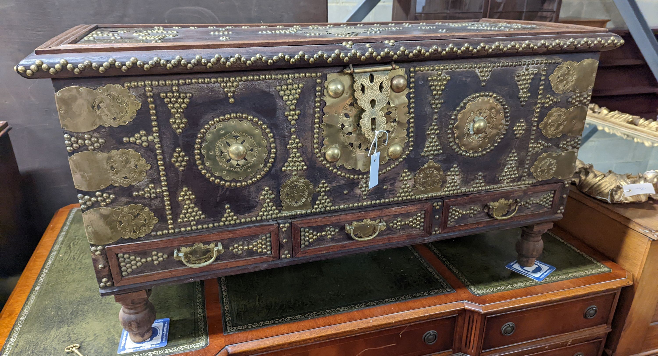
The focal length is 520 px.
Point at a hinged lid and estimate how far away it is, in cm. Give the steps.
Location: (296, 47)
Endpoints: (20, 65), (618, 37)
Apparent span = √((618 − 20)² + (65 − 37)²) = 599 px
Actual span ≈ 117.0 cm
Depth = focal length × actual span / apparent span = 520 × 117.0 / 599 = 101.6 cm
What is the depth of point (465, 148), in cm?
115.6
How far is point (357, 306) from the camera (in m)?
1.24
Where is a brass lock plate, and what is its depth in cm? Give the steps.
Location: (365, 116)
Endpoints: (340, 166), (389, 66)
Apparent span = √((389 − 340)² + (166 − 66)²) = 111 px
Actual span ≈ 22.4 cm
Depth = focal length × actual span / apparent span = 520 × 22.4 / 111 = 104.9 cm
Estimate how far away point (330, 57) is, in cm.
98.2
